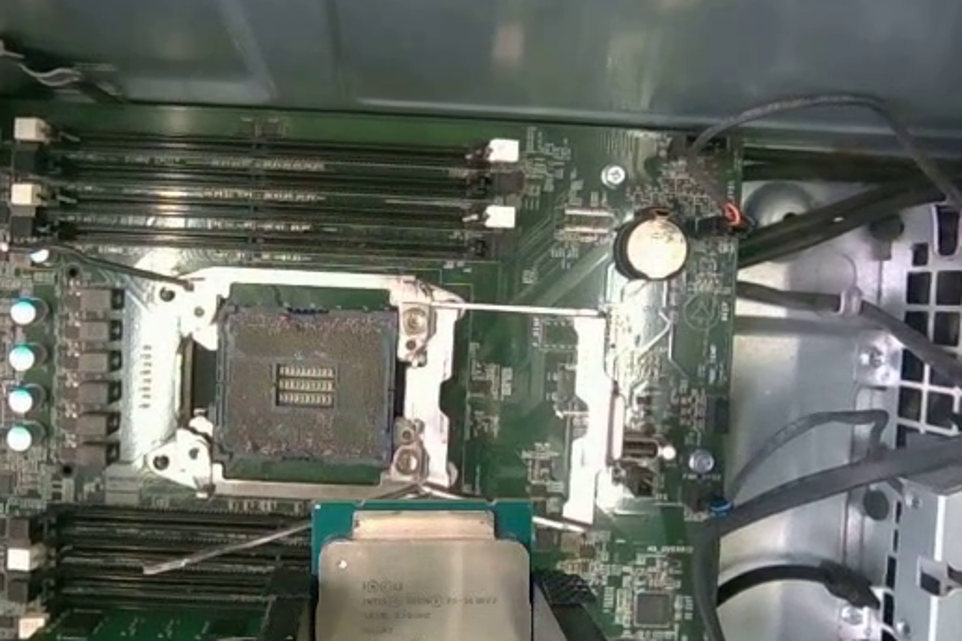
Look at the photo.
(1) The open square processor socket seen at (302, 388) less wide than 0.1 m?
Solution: Yes
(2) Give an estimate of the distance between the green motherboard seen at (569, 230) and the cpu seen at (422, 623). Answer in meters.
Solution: 0.148
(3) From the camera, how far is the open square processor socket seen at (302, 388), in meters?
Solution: 0.246
